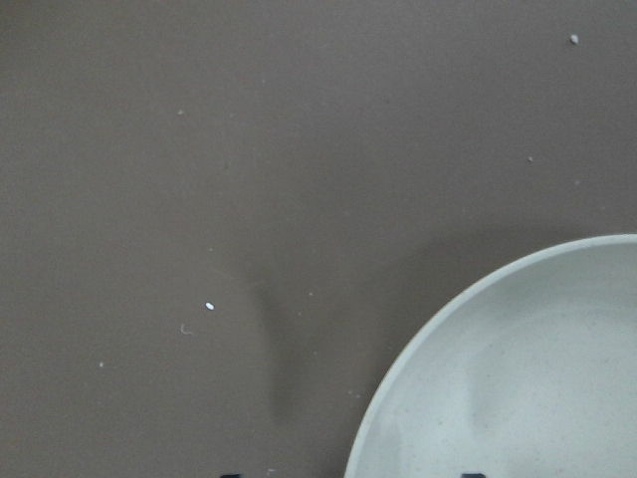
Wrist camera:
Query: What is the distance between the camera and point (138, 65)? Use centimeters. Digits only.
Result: 17.7
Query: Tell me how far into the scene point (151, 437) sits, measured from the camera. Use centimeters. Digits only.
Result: 17.2
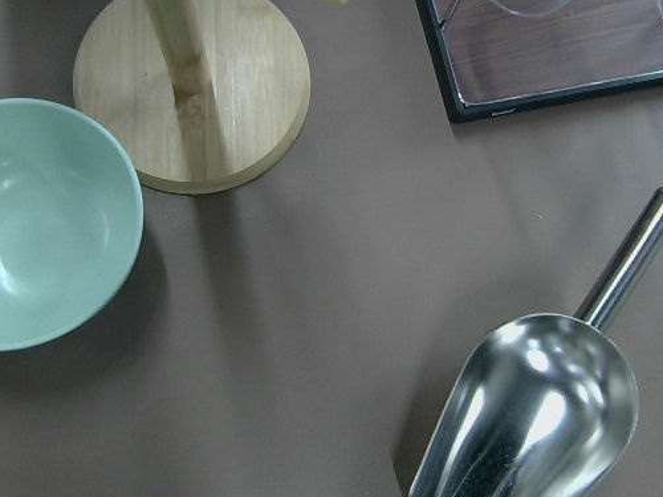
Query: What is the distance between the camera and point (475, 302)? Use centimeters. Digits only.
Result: 38.4
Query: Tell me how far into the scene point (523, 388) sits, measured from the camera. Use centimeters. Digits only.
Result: 35.4
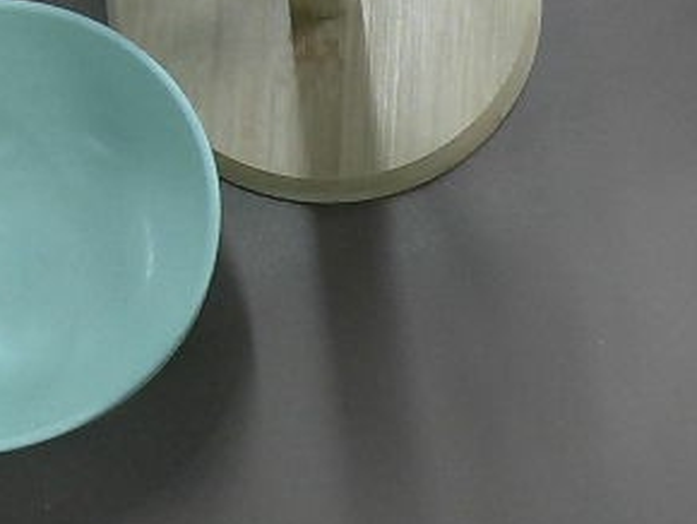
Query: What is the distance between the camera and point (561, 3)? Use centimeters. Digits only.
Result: 39.9
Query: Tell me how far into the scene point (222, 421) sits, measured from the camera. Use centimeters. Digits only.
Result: 36.9
